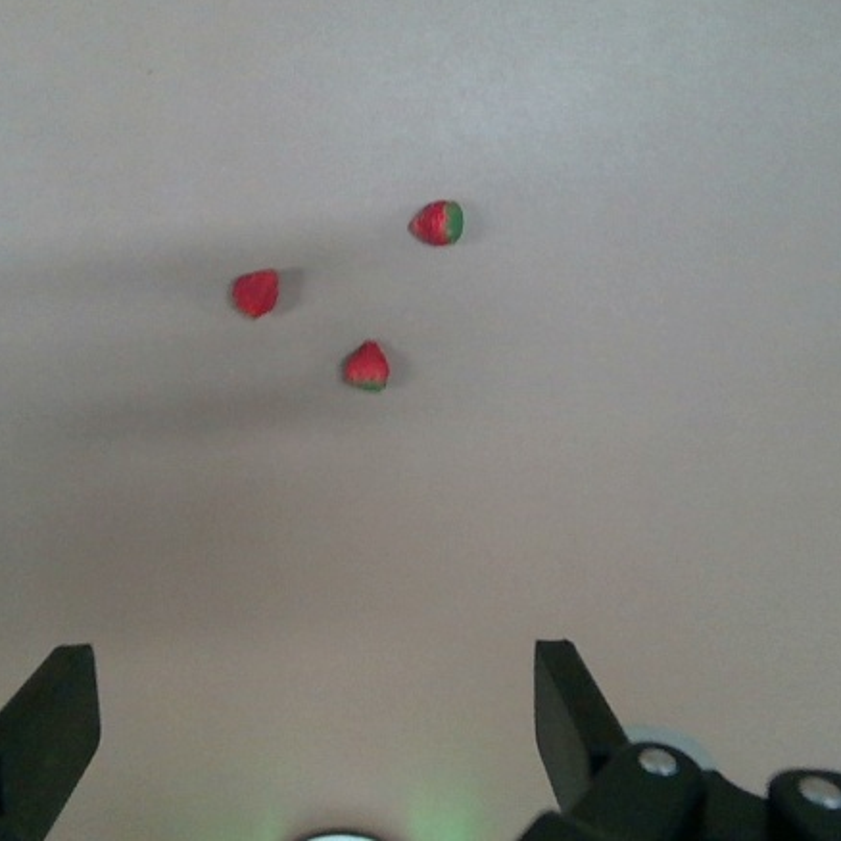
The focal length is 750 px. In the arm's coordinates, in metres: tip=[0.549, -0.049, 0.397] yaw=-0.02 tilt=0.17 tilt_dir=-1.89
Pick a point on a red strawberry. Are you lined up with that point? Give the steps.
Red strawberry: at (256, 292)
Where the gripper would land: (372, 314)
Error right in the picture ≈ -0.084 m
Error up in the picture ≈ 0.019 m
Picture right, in the arm's axes = (cos(yaw), sin(yaw)) = (cos(-0.02), sin(-0.02)) = (1.000, -0.020)
Picture up, in the arm's axes = (-sin(yaw), cos(yaw)) = (0.020, 1.000)
Move = error right × picture right + error up × picture up = -0.084 × (1.000, -0.020) + 0.019 × (0.020, 1.000) = (-0.084, 0.021) m
New position = tip + move = (0.549, -0.049) + (-0.084, 0.021) = (0.465, -0.028) m
Distance to move = √((-0.084)² + 0.021²) = 0.087 m
Lined up (within 0.02 m)? 0.087 ≥ 0.02, so no
